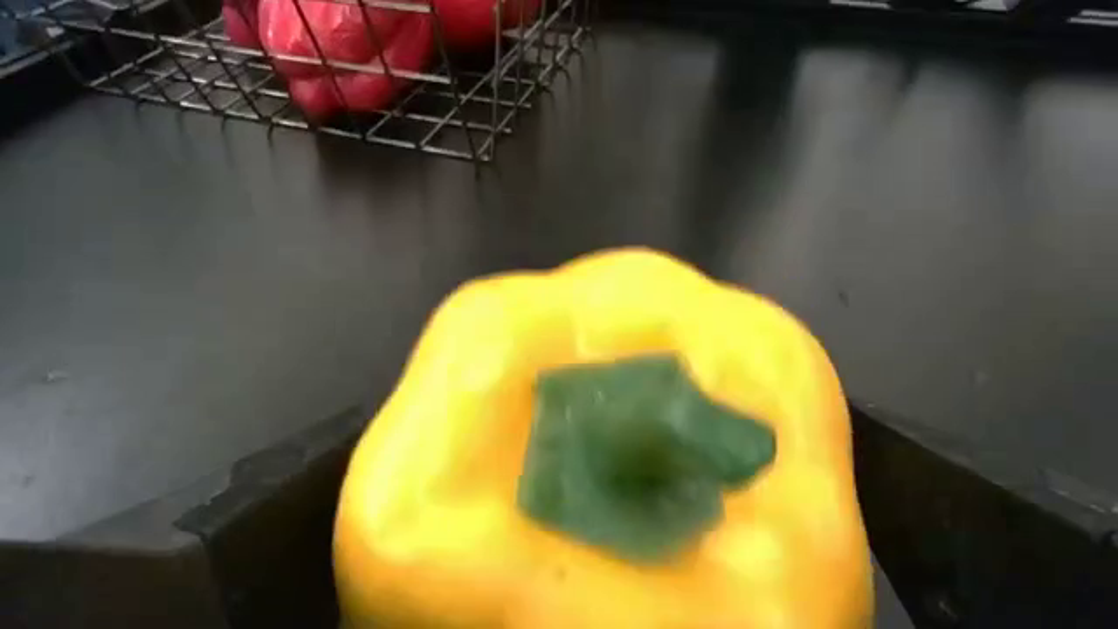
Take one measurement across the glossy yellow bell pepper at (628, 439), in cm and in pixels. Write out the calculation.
Physical size ≈ 6.7 cm
Edge pixels: (360, 439), (849, 439)
Size in the image = 849 − 360 = 489 px
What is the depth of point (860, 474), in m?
0.10
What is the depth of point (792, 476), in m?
0.07
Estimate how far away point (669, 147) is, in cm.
25.5
